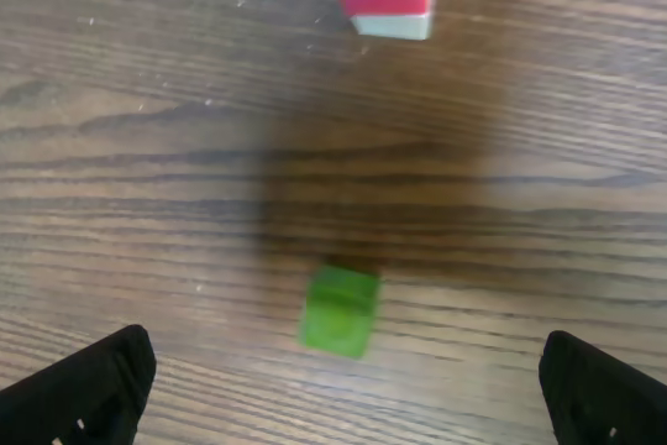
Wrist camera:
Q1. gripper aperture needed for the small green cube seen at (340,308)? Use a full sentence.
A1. Measured across, the small green cube seen at (340,308) comes to 2.6 cm.

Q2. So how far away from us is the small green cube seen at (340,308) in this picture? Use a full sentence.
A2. The small green cube seen at (340,308) has a depth from the camera of 15.1 cm.

